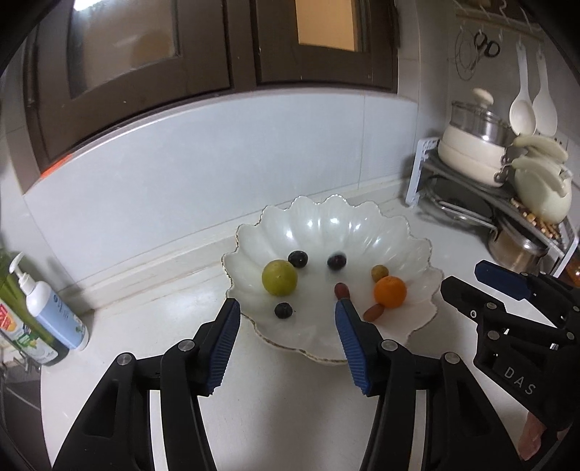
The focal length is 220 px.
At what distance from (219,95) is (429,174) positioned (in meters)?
0.51

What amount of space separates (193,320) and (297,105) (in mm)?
348

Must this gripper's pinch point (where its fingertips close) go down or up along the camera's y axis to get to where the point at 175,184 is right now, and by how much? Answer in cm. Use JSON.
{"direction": "up", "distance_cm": 12.0}

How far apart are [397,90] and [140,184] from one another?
584 mm

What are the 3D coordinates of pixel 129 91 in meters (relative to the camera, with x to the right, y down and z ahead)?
(-0.234, -0.228, 0.206)

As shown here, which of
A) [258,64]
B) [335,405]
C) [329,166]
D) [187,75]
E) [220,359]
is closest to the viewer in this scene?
[220,359]

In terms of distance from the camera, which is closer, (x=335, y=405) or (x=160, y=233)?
(x=335, y=405)

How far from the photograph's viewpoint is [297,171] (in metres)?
0.36

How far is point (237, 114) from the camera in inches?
10.15

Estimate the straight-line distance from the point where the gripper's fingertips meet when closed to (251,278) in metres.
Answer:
0.18

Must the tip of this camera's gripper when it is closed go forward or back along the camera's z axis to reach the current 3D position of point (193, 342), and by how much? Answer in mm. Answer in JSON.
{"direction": "back", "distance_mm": 55}

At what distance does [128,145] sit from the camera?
20.9 centimetres

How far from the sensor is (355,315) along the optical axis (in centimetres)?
9.7

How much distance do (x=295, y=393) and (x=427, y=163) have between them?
1.527 feet

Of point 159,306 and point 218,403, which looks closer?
point 218,403

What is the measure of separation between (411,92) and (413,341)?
1.723 ft

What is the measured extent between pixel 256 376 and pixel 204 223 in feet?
0.77

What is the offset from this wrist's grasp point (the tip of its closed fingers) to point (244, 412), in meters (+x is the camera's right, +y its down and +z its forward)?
(-0.047, 0.147, 0.060)

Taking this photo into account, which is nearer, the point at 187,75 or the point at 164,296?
the point at 187,75

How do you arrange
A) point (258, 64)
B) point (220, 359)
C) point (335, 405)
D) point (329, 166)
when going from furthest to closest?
point (329, 166) → point (258, 64) → point (335, 405) → point (220, 359)

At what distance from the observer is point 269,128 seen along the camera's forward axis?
0.955 ft

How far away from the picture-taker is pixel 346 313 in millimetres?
100

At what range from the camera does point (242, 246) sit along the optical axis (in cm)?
31.1

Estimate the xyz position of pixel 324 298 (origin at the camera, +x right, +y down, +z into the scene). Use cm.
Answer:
(5.0, 7.2, 29.7)

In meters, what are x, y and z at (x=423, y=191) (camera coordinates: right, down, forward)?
(0.331, -0.132, 0.460)

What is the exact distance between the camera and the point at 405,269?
292 mm

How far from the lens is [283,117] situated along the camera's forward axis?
29.0 cm
